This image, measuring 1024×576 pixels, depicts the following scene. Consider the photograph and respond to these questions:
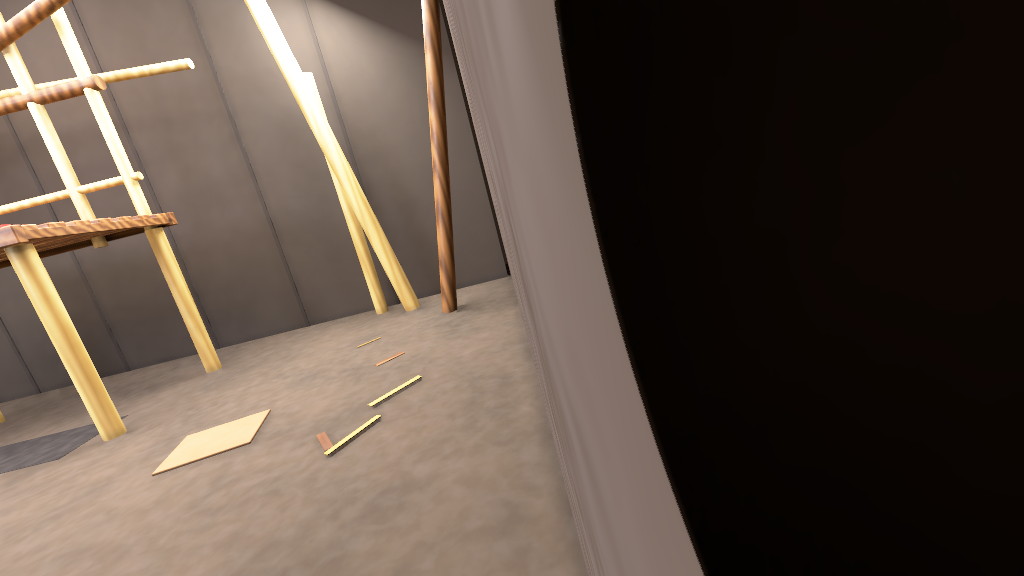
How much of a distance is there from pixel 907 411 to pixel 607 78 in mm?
222

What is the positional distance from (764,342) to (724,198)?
0.06 m

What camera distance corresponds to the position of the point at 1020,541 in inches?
3.38

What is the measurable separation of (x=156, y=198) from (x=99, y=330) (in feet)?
2.92

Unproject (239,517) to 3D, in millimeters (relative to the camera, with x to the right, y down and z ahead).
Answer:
(-580, 489, 935)

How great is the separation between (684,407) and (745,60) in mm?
201

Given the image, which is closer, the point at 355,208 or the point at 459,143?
the point at 355,208

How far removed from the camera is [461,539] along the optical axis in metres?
0.73

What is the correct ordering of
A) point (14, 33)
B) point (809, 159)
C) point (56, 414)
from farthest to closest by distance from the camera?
point (56, 414) > point (14, 33) > point (809, 159)

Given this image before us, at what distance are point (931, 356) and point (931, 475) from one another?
31mm

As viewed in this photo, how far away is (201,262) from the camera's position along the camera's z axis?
8.321 feet

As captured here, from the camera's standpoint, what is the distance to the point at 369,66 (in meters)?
2.35

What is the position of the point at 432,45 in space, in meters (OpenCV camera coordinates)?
(-0.341, -1.042, 1.887)

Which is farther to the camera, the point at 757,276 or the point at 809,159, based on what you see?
the point at 757,276

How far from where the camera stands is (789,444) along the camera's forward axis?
0.527ft

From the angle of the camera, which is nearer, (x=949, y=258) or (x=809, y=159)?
(x=949, y=258)

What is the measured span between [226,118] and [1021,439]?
2.97 metres

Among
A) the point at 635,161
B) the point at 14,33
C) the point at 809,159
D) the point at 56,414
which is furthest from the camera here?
the point at 56,414

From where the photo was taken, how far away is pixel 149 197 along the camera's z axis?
2.44 meters

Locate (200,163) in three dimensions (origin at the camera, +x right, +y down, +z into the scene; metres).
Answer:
(-1.714, -0.685, 2.417)

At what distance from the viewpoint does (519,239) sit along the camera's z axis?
10.4cm

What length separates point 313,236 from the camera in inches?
99.86

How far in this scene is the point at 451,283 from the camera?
6.985 ft
